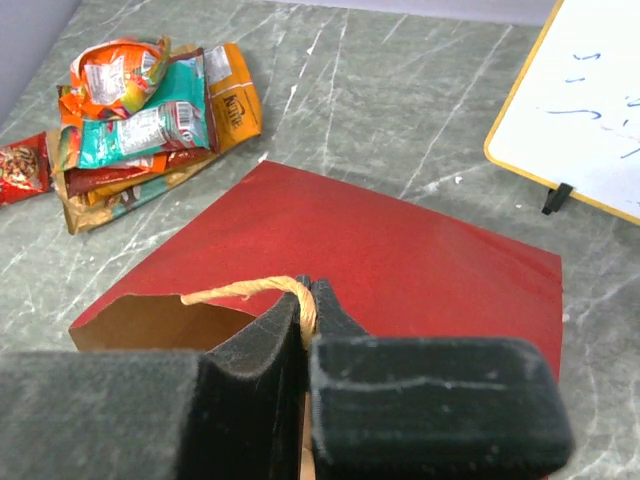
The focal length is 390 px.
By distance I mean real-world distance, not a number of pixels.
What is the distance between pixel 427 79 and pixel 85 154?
0.466 m

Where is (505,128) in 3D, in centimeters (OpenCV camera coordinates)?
(20.2, -12.3, 44.4)

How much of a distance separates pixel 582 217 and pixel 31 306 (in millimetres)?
720

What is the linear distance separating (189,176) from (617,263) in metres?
0.538

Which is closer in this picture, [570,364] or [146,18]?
[570,364]

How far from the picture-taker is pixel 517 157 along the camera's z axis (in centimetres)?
44.2

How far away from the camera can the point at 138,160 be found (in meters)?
0.514

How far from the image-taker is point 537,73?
42.3 centimetres

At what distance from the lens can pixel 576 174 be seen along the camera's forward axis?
0.420 m

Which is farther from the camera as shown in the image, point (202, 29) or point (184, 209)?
point (202, 29)

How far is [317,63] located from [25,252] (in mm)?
517

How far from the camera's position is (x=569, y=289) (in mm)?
420

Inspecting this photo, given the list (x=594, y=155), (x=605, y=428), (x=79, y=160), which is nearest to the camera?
(x=605, y=428)

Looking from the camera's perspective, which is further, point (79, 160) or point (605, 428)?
point (79, 160)

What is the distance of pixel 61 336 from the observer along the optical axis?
51.9 cm

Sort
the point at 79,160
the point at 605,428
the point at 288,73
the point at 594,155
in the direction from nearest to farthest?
the point at 605,428 → the point at 594,155 → the point at 79,160 → the point at 288,73

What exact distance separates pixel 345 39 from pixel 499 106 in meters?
0.250

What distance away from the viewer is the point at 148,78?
45.2 cm

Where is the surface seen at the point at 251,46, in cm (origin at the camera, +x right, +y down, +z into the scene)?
(-12.1, -30.5, 62.4)

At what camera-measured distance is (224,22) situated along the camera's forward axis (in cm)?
65.5

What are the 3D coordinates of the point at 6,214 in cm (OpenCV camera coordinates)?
(-50.2, -3.5, 60.8)

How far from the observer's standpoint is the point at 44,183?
59.8 centimetres

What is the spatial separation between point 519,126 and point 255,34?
0.435 metres
